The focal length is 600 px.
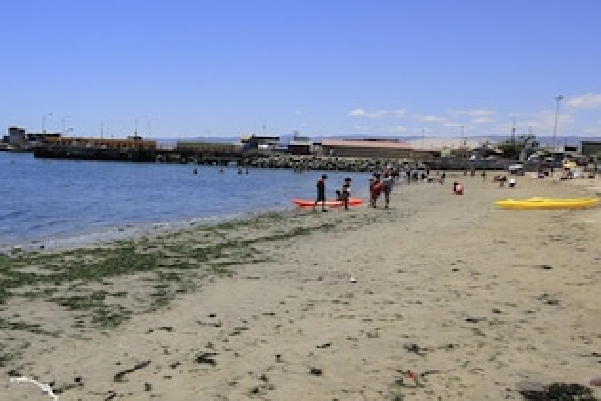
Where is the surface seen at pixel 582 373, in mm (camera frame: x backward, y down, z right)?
(-6997, 1950, 3132)

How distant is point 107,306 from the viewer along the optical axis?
1025cm

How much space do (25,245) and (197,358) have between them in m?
13.3

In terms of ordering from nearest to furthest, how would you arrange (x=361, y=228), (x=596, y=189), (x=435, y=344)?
1. (x=435, y=344)
2. (x=361, y=228)
3. (x=596, y=189)

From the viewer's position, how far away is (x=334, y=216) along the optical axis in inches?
1102

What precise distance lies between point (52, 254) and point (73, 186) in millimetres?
37703

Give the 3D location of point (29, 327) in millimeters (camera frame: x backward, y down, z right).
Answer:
(-8799, 1969, -4195)

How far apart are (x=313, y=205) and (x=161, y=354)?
80.8 feet

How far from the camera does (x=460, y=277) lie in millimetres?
12598

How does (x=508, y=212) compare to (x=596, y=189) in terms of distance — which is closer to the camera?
(x=508, y=212)

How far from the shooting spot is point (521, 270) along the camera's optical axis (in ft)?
44.4

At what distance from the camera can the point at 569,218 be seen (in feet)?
84.1

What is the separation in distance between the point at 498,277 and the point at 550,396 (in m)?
6.49

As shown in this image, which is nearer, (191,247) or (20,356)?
(20,356)

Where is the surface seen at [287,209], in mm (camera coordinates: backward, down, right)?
(-34062, 537, -857)

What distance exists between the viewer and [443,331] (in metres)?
8.53

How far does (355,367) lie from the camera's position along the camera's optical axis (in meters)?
6.98

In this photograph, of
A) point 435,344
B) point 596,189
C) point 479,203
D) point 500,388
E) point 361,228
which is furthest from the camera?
point 596,189

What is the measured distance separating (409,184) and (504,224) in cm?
4167

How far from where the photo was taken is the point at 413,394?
6175 millimetres

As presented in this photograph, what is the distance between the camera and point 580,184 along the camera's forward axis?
54.6 metres

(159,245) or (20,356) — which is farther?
(159,245)

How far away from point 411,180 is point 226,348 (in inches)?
2604
